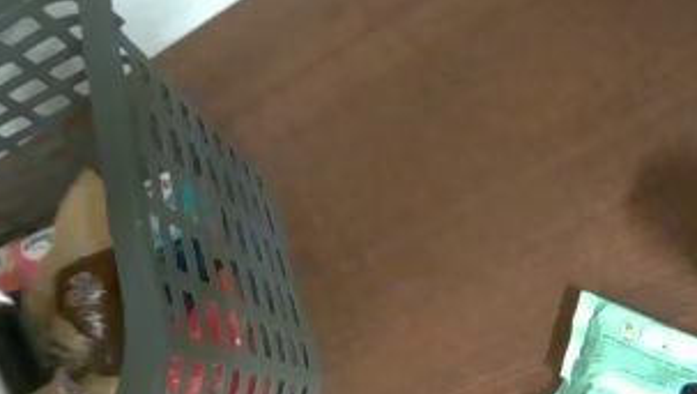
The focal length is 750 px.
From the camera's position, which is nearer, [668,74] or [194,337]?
[194,337]

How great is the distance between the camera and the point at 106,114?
326 mm

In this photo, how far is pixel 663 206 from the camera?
1.636 ft

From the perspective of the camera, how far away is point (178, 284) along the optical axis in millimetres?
328

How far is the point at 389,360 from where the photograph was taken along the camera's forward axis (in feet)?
1.759

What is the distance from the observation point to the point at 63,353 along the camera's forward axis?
423mm

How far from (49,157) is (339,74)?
24.1 centimetres

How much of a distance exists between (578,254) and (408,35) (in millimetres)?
219

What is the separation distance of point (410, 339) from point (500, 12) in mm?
258

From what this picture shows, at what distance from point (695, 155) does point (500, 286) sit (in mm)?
152

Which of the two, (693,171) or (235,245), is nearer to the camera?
(235,245)

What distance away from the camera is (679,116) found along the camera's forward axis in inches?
20.11

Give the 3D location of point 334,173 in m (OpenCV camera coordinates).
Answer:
(-0.012, -0.019, 0.595)

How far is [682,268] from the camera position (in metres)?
0.485

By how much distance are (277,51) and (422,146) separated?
0.548 feet

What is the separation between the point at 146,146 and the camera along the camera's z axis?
1.138 feet

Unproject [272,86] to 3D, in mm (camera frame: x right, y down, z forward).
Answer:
(-67, -96, 642)

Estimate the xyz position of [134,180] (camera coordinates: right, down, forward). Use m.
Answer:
(-0.091, -0.007, 0.312)

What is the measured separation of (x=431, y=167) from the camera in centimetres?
56.6

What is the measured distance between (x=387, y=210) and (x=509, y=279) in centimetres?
10.4

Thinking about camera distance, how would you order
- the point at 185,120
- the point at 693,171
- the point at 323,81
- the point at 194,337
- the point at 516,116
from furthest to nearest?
the point at 323,81 > the point at 516,116 > the point at 693,171 > the point at 185,120 > the point at 194,337

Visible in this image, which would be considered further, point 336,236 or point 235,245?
point 336,236

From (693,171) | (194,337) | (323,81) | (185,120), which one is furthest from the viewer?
(323,81)
